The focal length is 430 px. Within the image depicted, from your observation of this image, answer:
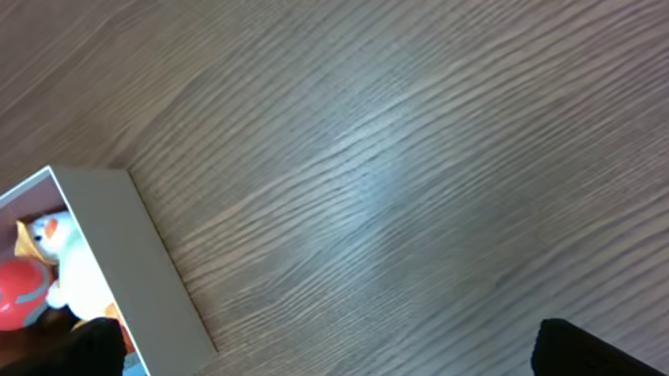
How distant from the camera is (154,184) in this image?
0.399 m

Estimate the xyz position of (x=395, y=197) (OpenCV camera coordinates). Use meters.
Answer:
(0.050, 0.008, 0.360)

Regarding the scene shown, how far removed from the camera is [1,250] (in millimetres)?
425

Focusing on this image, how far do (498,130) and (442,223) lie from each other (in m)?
0.086

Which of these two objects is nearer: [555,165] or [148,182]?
[555,165]

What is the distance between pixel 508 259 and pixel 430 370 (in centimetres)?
11.0

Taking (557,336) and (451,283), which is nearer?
(557,336)

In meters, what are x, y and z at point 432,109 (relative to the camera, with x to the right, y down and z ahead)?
(0.080, -0.064, 0.355)

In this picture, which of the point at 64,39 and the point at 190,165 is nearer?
the point at 190,165

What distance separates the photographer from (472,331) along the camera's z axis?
1.143 ft

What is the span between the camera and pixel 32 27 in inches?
16.74

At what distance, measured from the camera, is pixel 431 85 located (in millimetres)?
355

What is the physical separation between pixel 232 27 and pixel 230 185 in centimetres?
14.3

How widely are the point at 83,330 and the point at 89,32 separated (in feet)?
1.382

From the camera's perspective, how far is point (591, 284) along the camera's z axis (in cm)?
33.3

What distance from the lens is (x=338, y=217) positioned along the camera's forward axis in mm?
368

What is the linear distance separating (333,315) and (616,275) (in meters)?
0.222

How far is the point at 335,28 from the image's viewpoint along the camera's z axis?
36.9 cm

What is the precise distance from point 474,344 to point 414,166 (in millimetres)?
151

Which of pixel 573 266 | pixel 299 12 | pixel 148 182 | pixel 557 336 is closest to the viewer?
pixel 557 336

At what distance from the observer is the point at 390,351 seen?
0.360 meters

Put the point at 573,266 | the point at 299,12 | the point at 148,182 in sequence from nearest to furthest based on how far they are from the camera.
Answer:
1. the point at 573,266
2. the point at 299,12
3. the point at 148,182

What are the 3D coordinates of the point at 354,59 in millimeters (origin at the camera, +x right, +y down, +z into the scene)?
(17, -110, 366)
